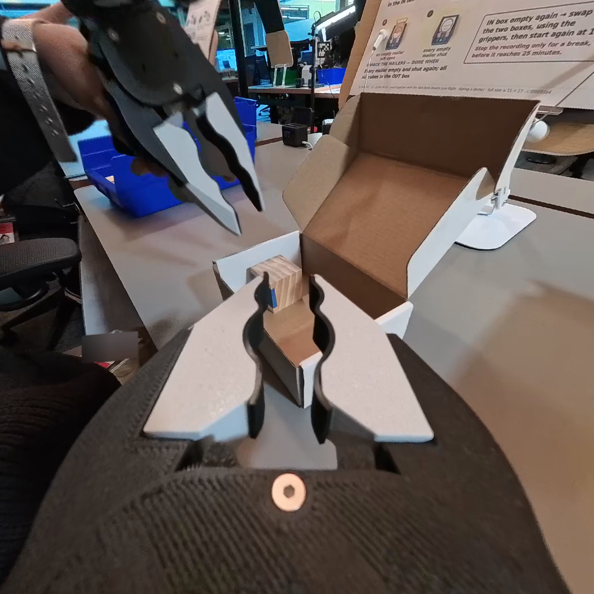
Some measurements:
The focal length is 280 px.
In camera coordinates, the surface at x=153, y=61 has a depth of 7.5 inches.
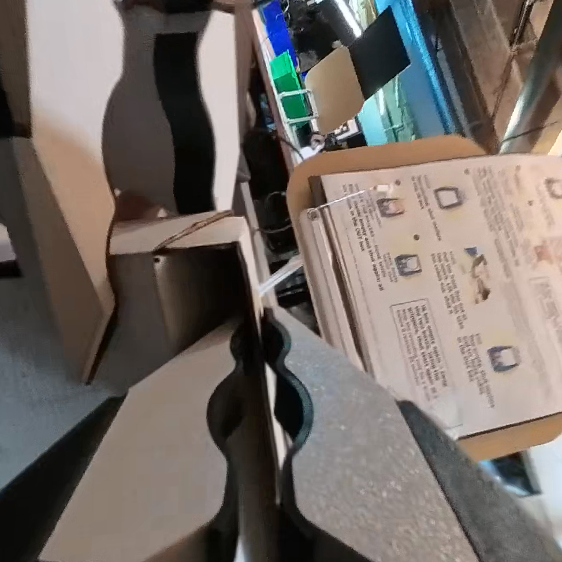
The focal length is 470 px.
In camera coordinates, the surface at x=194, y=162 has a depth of 6.5 inches.
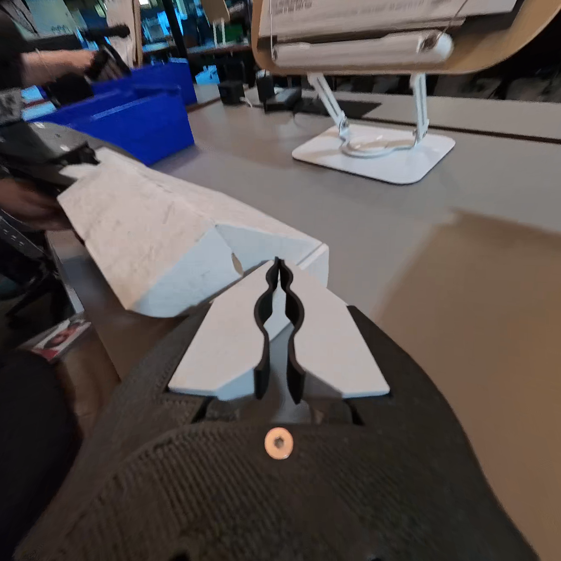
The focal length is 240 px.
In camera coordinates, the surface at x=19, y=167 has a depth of 7.7 inches.
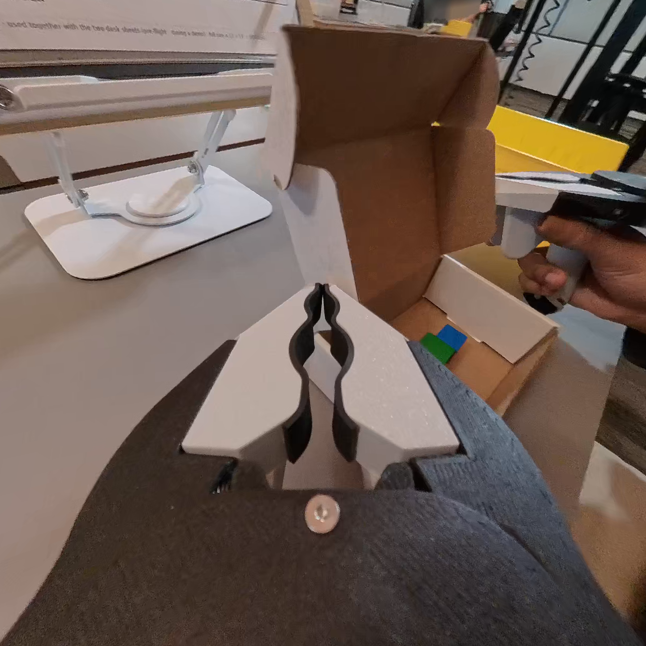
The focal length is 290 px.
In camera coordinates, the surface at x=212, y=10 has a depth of 8.3 inches.
